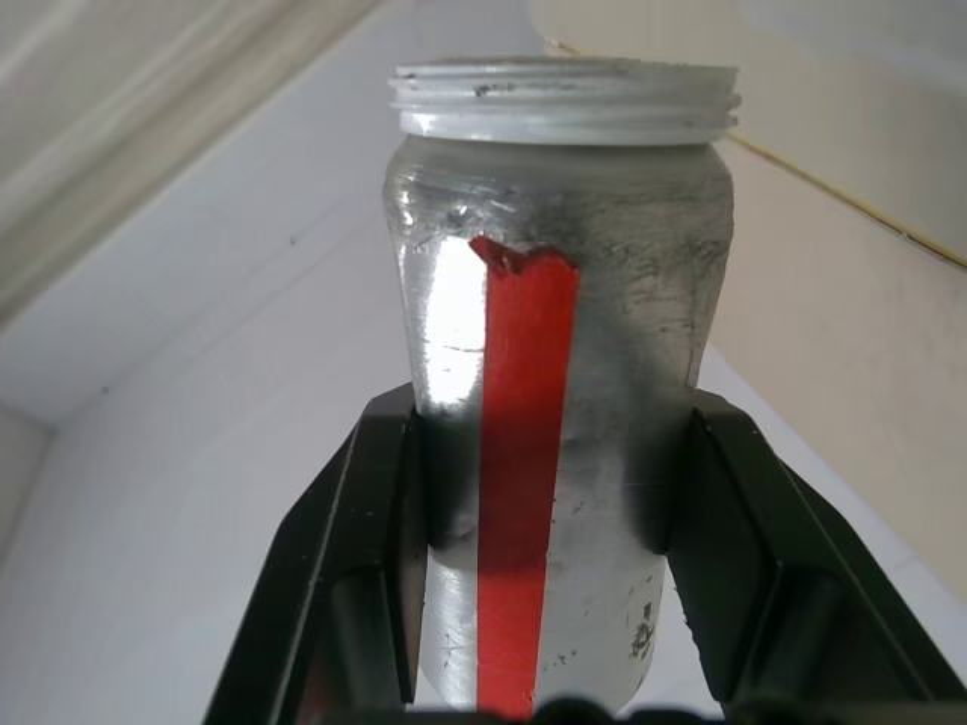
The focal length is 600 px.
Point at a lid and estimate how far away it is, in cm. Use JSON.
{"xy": [579, 101], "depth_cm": 5.8}
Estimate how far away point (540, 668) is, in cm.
9.2
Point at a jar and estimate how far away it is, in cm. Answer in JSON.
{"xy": [559, 188], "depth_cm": 5.9}
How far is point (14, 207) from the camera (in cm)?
92.8
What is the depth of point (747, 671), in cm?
6.8
